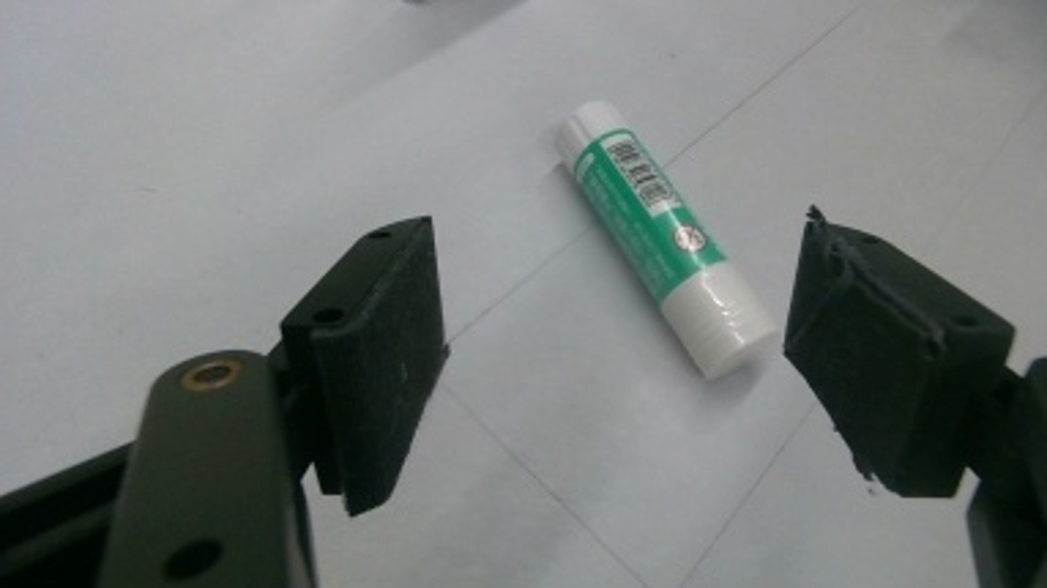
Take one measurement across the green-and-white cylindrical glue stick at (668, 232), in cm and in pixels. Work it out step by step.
Real span: about 2.3 cm
Edge pixels: (629, 259), (693, 216)
Span in pixels = sqrt((693 - 629)^2 + (259 - 216)^2) = 77 px
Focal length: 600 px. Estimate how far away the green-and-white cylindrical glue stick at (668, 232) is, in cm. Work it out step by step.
Depth = focal length * real span / span in pixels = 600 * 2.3 / 77 = 17.9 cm
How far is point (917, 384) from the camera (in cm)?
7.7
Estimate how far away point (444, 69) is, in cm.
22.7
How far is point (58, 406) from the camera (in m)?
0.150
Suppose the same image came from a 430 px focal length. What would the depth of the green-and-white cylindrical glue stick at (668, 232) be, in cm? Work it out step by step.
Depth = focal length * real span / span in pixels = 430 * 2.3 / 77 = 12.8 cm
